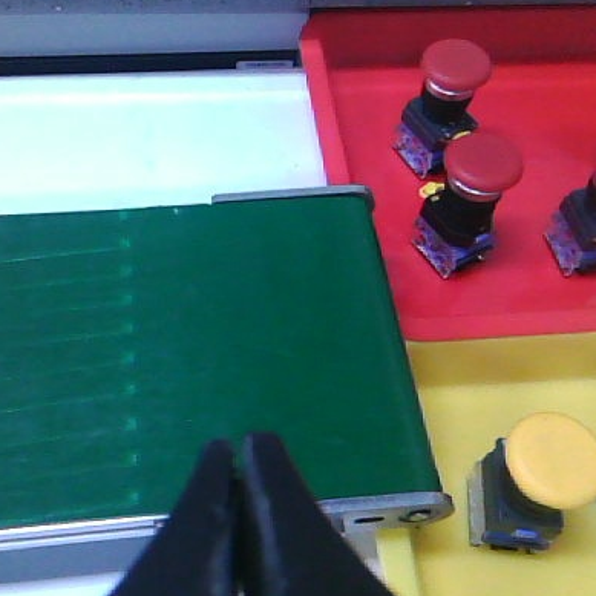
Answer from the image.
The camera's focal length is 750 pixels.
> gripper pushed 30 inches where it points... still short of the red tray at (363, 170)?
no
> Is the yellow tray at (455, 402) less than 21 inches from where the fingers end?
yes
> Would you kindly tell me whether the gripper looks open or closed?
It looks closed or nearly closed.
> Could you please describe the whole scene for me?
A green conveyor-like surface with metal edges sits on the left, with a white surface behind it. On the right are a red tray holding push-button switches with red caps and a yellow tray holding a similar switch with a yellow-orange cap. Dark, blurry gripper fingers reach in from the bottom of the view.
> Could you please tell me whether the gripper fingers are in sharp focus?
No, they are blurry.
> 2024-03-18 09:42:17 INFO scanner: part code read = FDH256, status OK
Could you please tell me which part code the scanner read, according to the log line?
The scanner read the part code FDH256.
